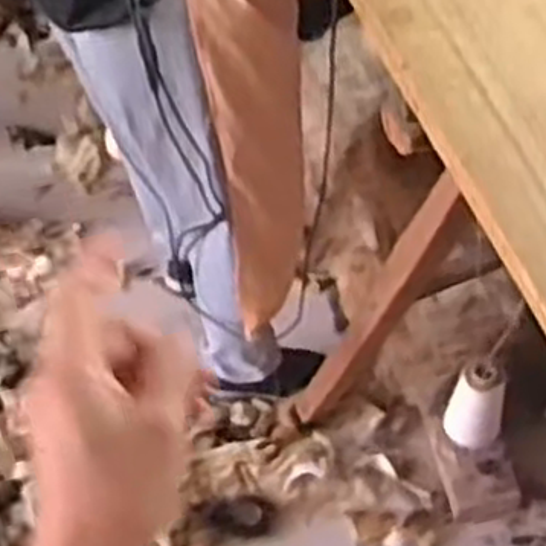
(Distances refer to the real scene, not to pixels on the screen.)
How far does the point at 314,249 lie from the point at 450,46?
3.708 feet

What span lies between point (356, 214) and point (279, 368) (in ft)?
1.015

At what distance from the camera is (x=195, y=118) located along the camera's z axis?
1.254 m

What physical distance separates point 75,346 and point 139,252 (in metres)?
1.557

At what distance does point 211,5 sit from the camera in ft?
3.752

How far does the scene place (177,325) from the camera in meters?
1.937

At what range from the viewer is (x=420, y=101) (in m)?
0.840

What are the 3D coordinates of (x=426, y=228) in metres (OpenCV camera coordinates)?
(0.186, -0.054, 1.266)

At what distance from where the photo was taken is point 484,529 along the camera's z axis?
1651 millimetres

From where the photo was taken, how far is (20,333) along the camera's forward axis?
1959 millimetres

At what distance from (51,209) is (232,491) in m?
0.713

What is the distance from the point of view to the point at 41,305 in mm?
1973

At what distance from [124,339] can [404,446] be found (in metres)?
1.333

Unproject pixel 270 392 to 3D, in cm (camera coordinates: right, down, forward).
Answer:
(-0.3, 20.7, 180.3)

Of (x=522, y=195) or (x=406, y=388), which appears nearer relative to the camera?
(x=522, y=195)

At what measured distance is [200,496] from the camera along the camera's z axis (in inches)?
65.83

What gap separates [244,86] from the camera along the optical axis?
1.226m

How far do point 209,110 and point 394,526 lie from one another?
76.4cm

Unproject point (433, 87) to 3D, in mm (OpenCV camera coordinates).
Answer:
(129, -147, 844)
